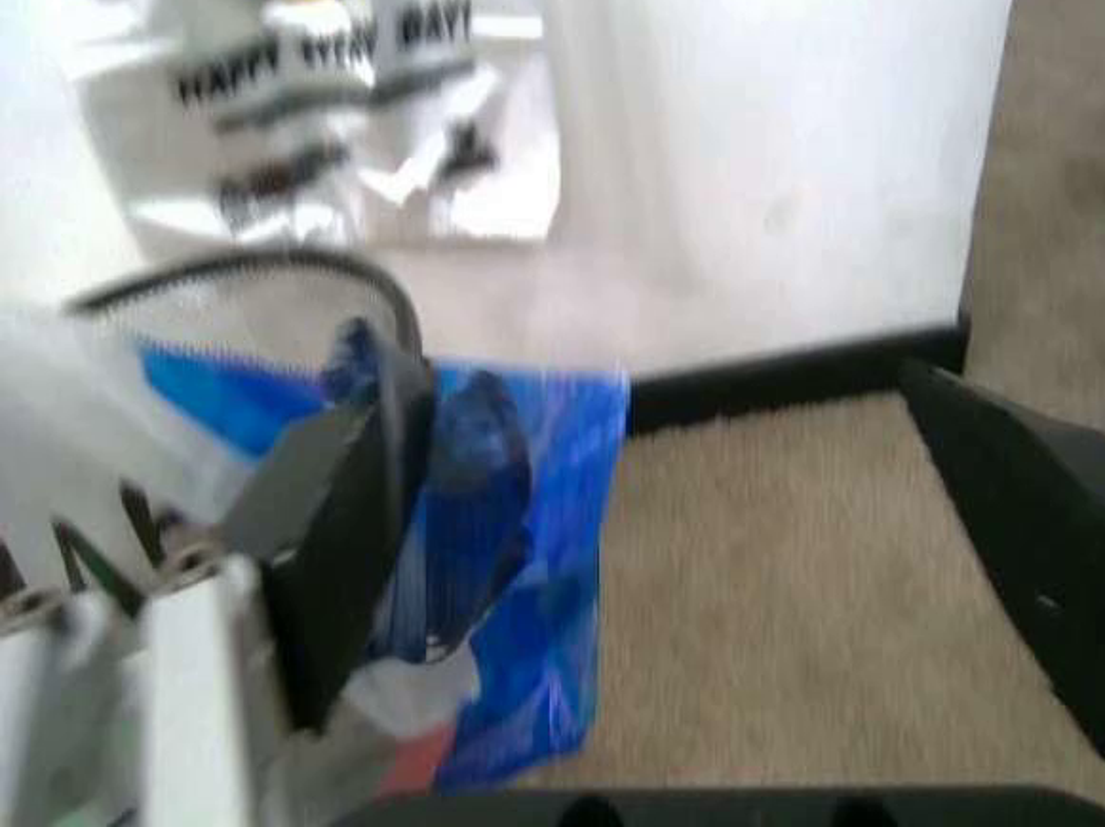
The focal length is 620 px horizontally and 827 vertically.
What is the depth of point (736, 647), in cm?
43.3
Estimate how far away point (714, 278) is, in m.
0.52
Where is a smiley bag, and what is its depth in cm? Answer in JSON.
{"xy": [293, 76], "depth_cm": 42.7}
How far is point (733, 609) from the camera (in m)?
0.45
